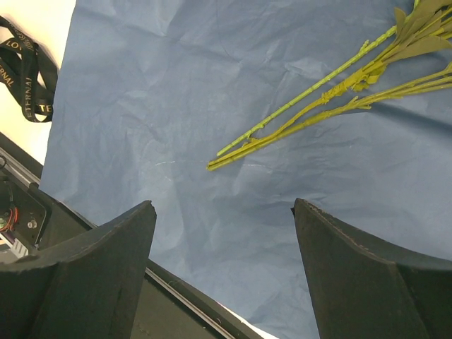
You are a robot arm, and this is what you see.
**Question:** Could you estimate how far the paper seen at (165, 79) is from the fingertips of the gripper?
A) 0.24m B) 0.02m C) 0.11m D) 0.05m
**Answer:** A

